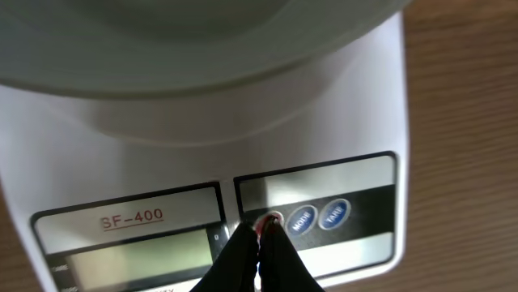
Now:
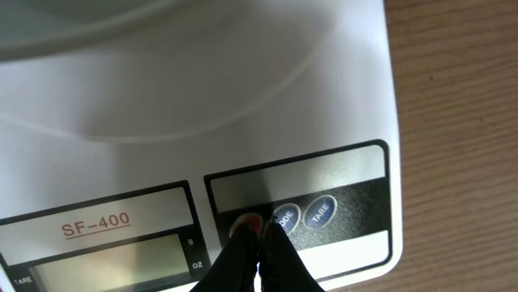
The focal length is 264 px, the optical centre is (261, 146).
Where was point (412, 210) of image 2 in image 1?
[411, 215]
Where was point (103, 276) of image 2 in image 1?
[133, 266]
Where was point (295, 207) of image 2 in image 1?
[313, 208]
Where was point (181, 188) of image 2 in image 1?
[212, 188]
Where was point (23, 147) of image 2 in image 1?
[71, 144]
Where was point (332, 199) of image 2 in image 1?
[345, 203]
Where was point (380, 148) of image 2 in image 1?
[390, 158]
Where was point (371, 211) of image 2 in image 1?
[377, 214]
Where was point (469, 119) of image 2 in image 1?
[466, 135]
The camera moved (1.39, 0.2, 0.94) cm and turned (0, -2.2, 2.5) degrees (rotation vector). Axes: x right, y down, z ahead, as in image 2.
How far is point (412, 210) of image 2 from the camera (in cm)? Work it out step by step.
In image 1: (411, 215)
Lens distortion: small
Without the rotation = (411, 215) rotated by (0, 2.2, -2.5) degrees = (428, 210)
Parallax in x = 428 - 412 = 16 px
Pixels from centre = 428 - 261 = 167 px
Depth = (focal length * move right - pixels from centre * move ahead) / parallax = (264 * 1.39 - 167 * 0.94) / 16 = (366.96 - 156.98) / 16 = 209.98 / 16 = 13.1 cm
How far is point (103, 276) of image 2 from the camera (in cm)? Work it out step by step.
In image 1: (133, 266)
Lens distortion: small
Without the rotation = (133, 266) rotated by (0, 2.2, -2.5) degrees = (151, 269)
Parallax in x = 151 - 103 = 48 px
Pixels from centre = 151 - 261 = -110 px
Depth = (focal length * move right - pixels from centre * move ahead) / parallax = (264 * 1.39 - (-110) * 0.94) / 48 = (366.96 - (-103.4)) / 48 = 470.36 / 48 = 9.8 cm
